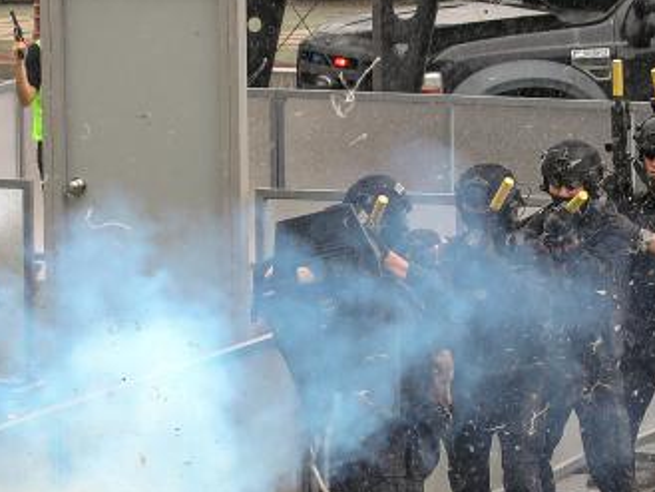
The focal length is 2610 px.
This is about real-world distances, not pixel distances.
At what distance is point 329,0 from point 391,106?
62.0 feet

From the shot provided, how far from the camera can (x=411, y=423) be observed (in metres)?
8.80

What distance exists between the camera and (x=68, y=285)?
10799 millimetres

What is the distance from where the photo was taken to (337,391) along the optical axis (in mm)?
8716

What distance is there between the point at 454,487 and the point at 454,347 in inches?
24.5

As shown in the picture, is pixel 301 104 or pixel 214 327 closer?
pixel 214 327

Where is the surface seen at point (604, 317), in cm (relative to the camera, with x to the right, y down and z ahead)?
(101, 26, 948)

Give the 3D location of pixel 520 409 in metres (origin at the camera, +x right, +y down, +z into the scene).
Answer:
(0.69, 0.59, 9.36)

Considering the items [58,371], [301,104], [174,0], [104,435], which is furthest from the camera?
[301,104]

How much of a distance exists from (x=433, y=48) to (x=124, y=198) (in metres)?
7.04

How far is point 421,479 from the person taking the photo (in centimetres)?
888

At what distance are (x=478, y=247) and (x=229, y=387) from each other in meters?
1.08

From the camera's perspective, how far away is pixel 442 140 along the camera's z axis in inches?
582

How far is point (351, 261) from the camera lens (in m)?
8.59

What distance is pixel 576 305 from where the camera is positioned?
369 inches

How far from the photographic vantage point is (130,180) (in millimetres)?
10268

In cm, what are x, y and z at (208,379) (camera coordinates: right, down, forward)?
(-40, 44, 864)

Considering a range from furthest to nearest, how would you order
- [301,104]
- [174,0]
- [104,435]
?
[301,104]
[174,0]
[104,435]

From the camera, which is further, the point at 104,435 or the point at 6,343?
the point at 6,343

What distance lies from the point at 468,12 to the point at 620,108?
6906 millimetres

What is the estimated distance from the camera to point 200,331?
1050cm

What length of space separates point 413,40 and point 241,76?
6718 mm

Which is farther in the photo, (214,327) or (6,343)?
(6,343)
